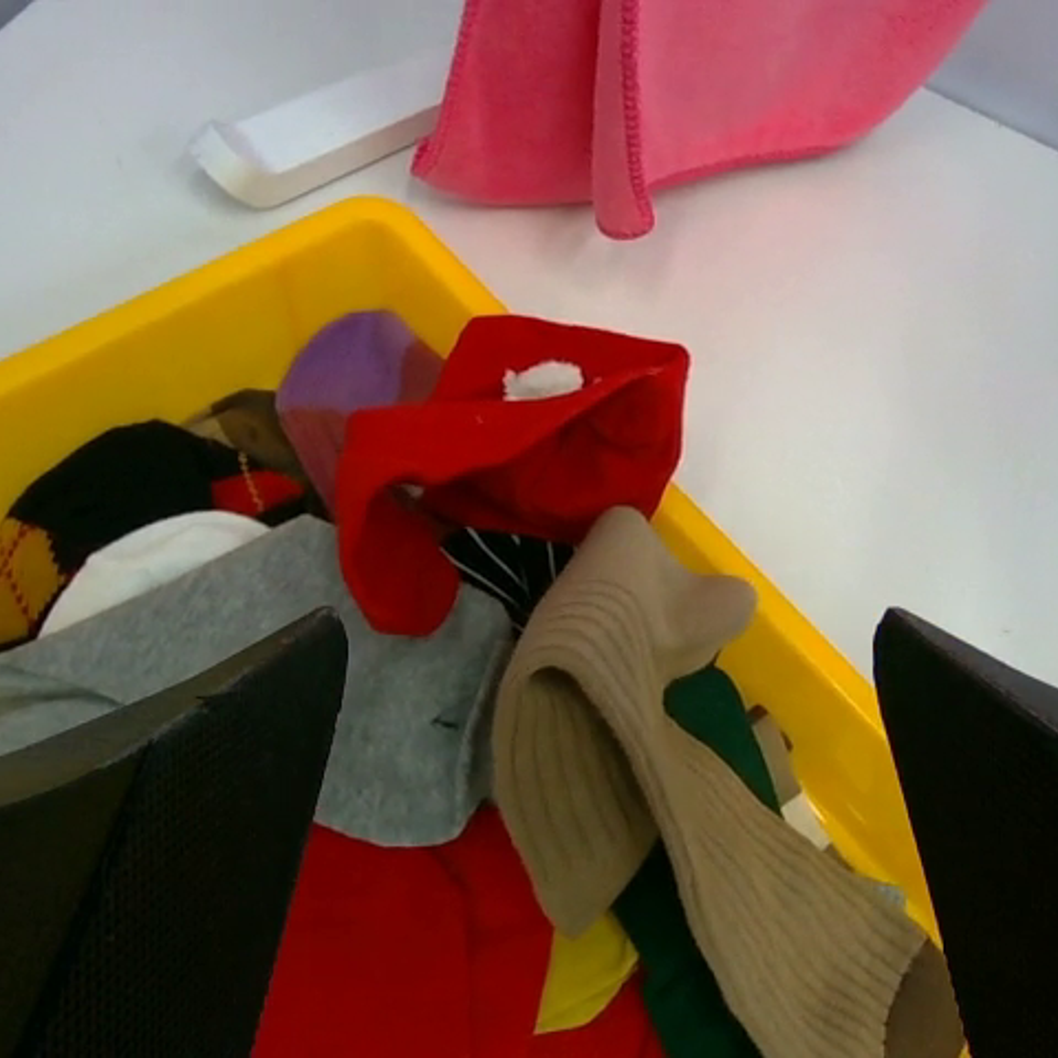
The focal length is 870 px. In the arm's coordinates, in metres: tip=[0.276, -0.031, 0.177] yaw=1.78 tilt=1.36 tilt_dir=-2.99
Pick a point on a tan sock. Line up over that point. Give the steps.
Tan sock: at (810, 948)
Going straight down, the gripper lands at: (553, 719)
Error right in the image ≈ 0.089 m
Error up in the image ≈ -0.046 m
Image right, in the arm's axes = (cos(yaw), sin(yaw)) = (cos(1.78), sin(1.78)) = (-0.208, 0.978)
Image up, in the arm's axes = (-sin(yaw), cos(yaw)) = (-0.978, -0.208)
Move = error right × image right + error up × image up = 0.089 × (-0.208, 0.978) + (-0.046) × (-0.978, -0.208) = (0.026, 0.097) m
Target = tip + move = (0.276, -0.031) + (0.026, 0.097) = (0.302, 0.066) m
Length of the move = √(0.026² + 0.097²) = 0.100 m
Lined up to begin with (within 0.02 m)? 0.100 ≥ 0.02, so no
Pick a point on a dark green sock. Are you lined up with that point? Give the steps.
Dark green sock: at (693, 1019)
Going straight down, the gripper lands at: (553, 719)
Error right in the image ≈ 0.053 m
Error up in the image ≈ -0.063 m
Image right, in the arm's axes = (cos(yaw), sin(yaw)) = (cos(1.78), sin(1.78)) = (-0.208, 0.978)
Image up, in the arm's axes = (-sin(yaw), cos(yaw)) = (-0.978, -0.208)
Move = error right × image right + error up × image up = 0.053 × (-0.208, 0.978) + (-0.063) × (-0.978, -0.208) = (0.051, 0.065) m
Target = tip + move = (0.276, -0.031) + (0.051, 0.065) = (0.327, 0.034) m
Length of the move = √(0.051² + 0.065²) = 0.083 m
Lined up (within 0.02 m)? 0.083 ≥ 0.02, so no
